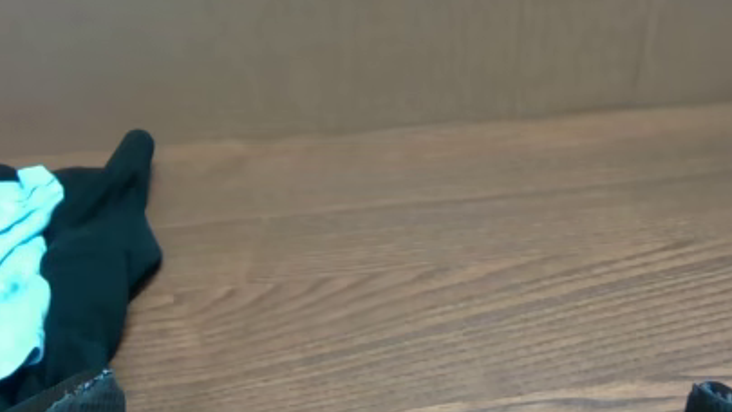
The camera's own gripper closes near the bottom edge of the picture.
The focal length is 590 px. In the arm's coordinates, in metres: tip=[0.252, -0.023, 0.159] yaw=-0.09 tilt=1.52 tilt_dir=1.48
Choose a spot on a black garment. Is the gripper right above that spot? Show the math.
Black garment: pixel (98, 259)
Where the gripper would land: below the image
Offset right in the image ~ -0.193 m
Offset up in the image ~ 0.236 m
Image right, in the arm's axes = (cos(yaw), sin(yaw)) = (cos(-0.09), sin(-0.09)) = (0.996, -0.090)
Image up, in the arm's axes = (-sin(yaw), cos(yaw)) = (0.090, 0.996)
Move = offset right * image right + offset up * image up = -0.193 * (0.996, -0.090) + 0.236 * (0.090, 0.996) = (-0.171, 0.252) m
Target = tip + move = (0.252, -0.023) + (-0.171, 0.252) = (0.081, 0.229) m
Length of the move = sqrt((-0.171)**2 + 0.252**2) = 0.305 m
Lined up (within 0.02 m)? 0.305 >= 0.02, so no
